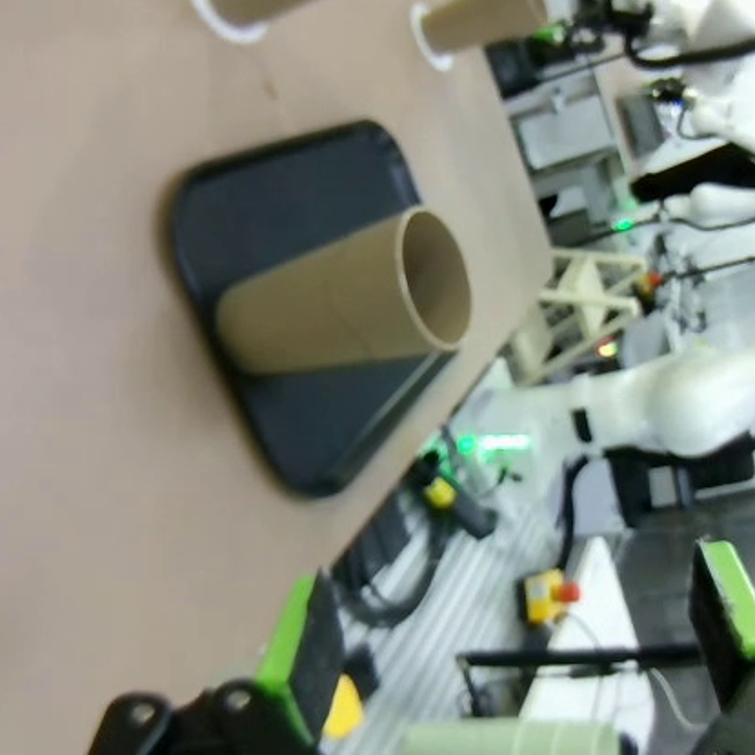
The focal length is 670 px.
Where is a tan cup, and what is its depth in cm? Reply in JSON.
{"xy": [377, 295], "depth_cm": 35.6}
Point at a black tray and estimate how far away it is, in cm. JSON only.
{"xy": [261, 208], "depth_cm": 48.8}
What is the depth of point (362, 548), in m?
0.720
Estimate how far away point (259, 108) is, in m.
0.509
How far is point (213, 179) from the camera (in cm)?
44.8
